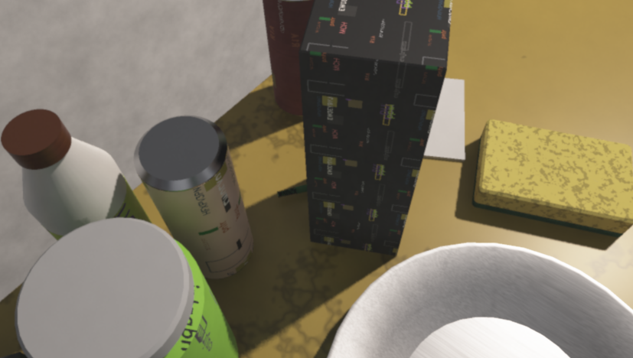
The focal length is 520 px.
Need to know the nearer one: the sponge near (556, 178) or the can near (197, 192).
the can
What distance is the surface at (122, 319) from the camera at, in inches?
around 9.0 inches
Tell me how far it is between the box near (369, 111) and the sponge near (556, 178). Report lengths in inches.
around 8.4 inches
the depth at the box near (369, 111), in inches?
around 10.4 inches
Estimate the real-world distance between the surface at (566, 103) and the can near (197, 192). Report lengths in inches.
around 14.2 inches
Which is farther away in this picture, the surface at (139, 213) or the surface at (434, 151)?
the surface at (434, 151)
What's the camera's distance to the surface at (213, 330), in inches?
around 10.8 inches
